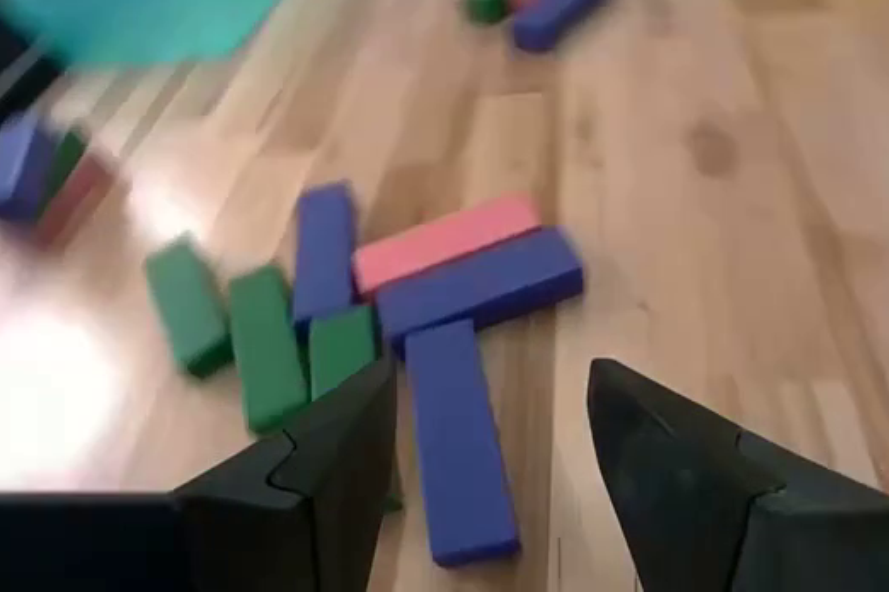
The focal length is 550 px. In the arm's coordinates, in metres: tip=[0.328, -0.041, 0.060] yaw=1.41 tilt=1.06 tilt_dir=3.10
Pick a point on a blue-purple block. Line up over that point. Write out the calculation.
Blue-purple block: pixel (458, 431)
Where the gripper would land: (535, 508)
Error right in the image ≈ -0.021 m
Error up in the image ≈ 0.021 m
Image right, in the arm's axes = (cos(yaw), sin(yaw)) = (cos(1.41), sin(1.41)) = (0.160, 0.987)
Image up, in the arm's axes = (-sin(yaw), cos(yaw)) = (-0.987, 0.160)
Move = error right × image right + error up × image up = -0.021 × (0.160, 0.987) + 0.021 × (-0.987, 0.160) = (-0.024, -0.017) m
New position = tip + move = (0.328, -0.041) + (-0.024, -0.017) = (0.304, -0.058) m
Distance to move = √((-0.024)² + (-0.017)²) = 0.029 m
Lined up to begin with (within 0.02 m)? 0.029 ≥ 0.02, so no
